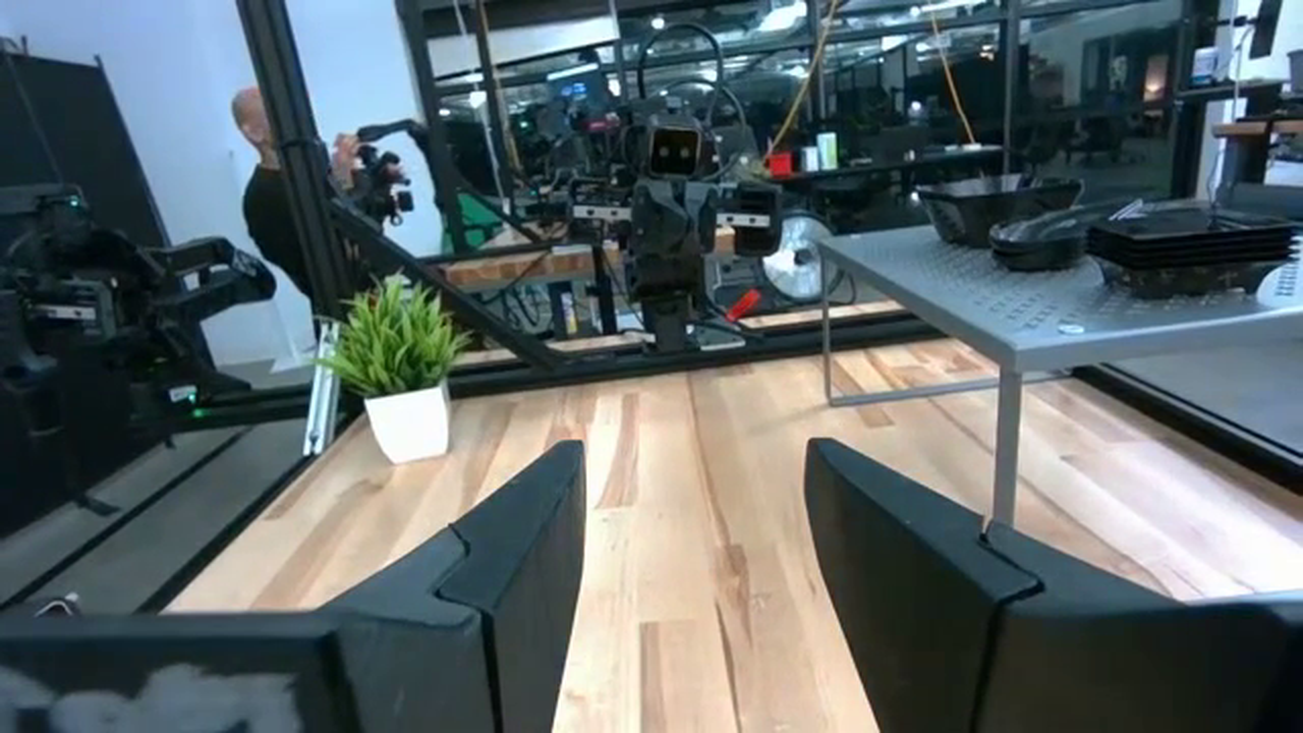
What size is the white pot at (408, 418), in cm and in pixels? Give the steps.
True size ≈ 6.8 cm
Edge pixels: (373, 435), (448, 416)
Apparent size = √((448 − 373)² + (435 − 416)²) = 77 px
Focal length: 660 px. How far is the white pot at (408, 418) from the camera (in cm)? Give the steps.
Depth = focal length × true size / apparent size = 660 × 6.8 / 77 = 58.3 cm
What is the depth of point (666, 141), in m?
0.582
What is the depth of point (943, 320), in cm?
33.5
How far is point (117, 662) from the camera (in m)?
0.033
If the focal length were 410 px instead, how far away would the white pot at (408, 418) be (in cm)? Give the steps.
Depth = focal length × true size / apparent size = 410 × 6.8 / 77 = 36.2 cm
